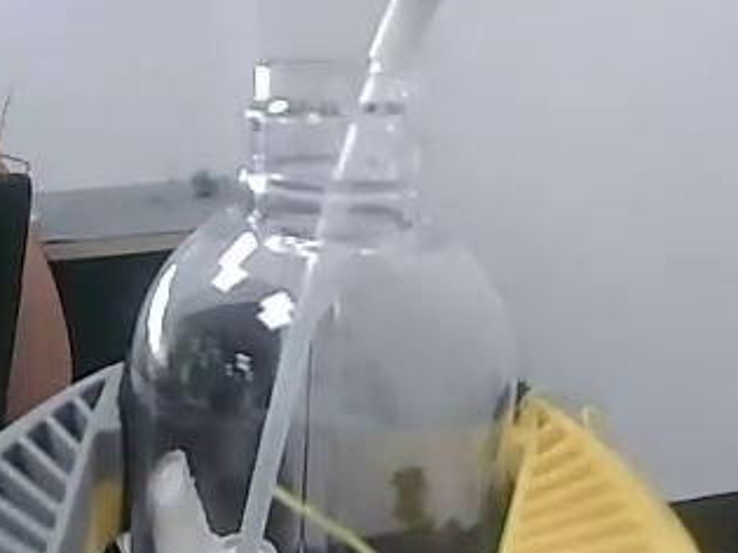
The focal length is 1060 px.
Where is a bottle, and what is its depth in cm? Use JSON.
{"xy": [408, 406], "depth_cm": 11.0}
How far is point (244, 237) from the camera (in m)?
0.116
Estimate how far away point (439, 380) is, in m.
0.111
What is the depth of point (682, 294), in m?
1.129
